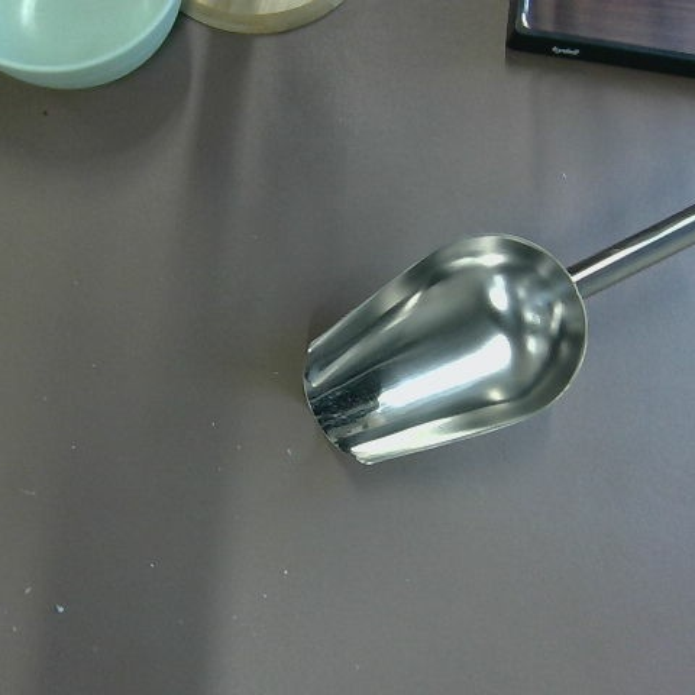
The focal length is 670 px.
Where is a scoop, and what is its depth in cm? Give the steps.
Position in the image: (471, 340)
Edge pixels: (491, 236), (566, 386)
Apparent size = √((566 - 491)² + (386 - 236)²) = 168 px
Real size ≈ 8.4 cm
Depth = focal length × real size / apparent size = 670 × 8.4 / 168 = 33.5 cm
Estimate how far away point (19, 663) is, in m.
0.343
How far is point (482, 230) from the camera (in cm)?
38.4
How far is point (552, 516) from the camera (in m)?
0.366
